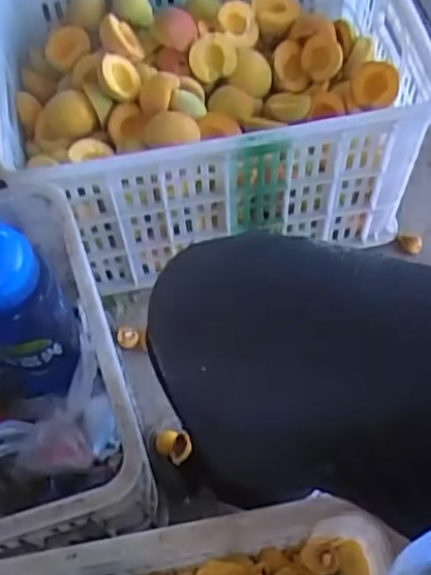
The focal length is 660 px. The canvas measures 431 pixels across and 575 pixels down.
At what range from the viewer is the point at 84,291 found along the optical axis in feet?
2.102

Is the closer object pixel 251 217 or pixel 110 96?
pixel 110 96

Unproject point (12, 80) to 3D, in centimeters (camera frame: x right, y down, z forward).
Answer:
(-26.1, -26.7, 86.1)

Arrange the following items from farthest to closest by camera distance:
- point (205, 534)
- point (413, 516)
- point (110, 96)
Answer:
1. point (110, 96)
2. point (205, 534)
3. point (413, 516)

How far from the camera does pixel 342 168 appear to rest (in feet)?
2.809

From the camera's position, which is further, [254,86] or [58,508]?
[254,86]

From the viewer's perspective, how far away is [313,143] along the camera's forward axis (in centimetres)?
78.5

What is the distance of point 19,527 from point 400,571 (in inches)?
13.73

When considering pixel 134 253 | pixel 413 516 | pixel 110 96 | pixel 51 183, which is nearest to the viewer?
pixel 413 516

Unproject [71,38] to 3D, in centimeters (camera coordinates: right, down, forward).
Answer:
(-19.1, -32.9, 89.0)

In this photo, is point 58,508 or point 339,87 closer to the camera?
point 58,508

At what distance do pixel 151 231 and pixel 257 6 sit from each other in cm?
36.5

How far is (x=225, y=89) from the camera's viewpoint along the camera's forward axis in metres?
0.910

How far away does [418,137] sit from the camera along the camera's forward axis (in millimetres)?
823

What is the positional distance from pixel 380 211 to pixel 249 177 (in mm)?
215

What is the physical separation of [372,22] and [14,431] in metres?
0.770

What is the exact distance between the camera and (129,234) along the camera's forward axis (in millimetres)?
880

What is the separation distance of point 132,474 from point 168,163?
363 mm

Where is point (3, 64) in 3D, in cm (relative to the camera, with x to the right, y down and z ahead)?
(-26.2, -27.5, 82.8)

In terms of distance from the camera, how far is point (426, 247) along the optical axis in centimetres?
99.1

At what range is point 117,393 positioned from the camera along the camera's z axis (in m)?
0.587

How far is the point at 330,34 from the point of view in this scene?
95.1 cm

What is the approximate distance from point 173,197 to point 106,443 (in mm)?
319
